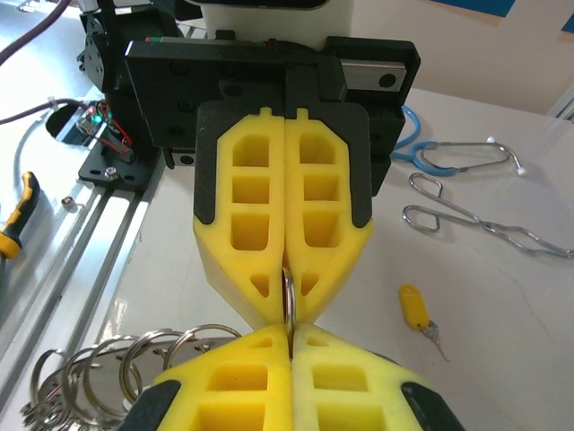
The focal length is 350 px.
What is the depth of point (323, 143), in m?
0.107
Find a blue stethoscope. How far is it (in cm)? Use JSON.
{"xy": [421, 162], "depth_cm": 49.6}
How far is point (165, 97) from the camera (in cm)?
12.3
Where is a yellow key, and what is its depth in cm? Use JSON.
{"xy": [411, 298], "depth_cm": 34.4}
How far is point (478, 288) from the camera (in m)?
0.374
